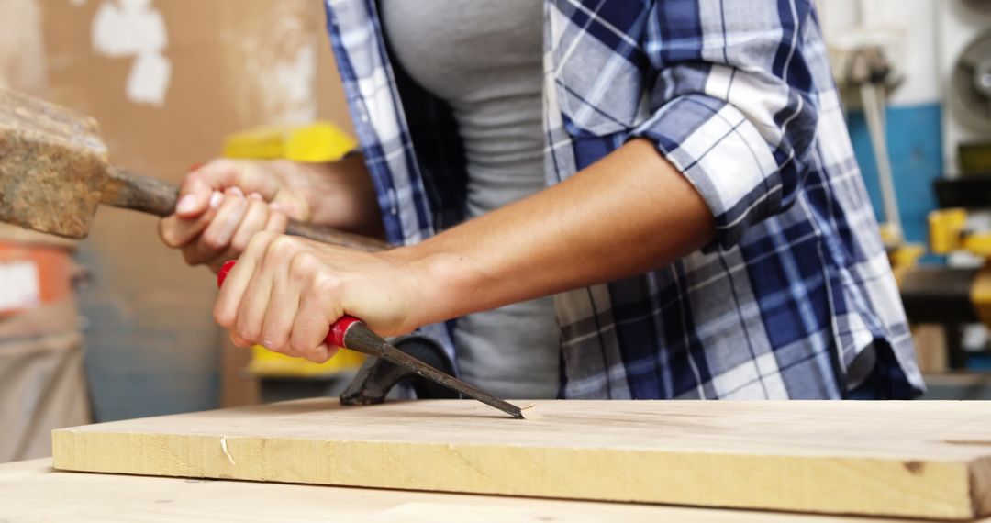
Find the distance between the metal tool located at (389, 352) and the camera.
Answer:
In this image, the depth of the metal tool located at (389, 352) is roughly 37.9 inches.
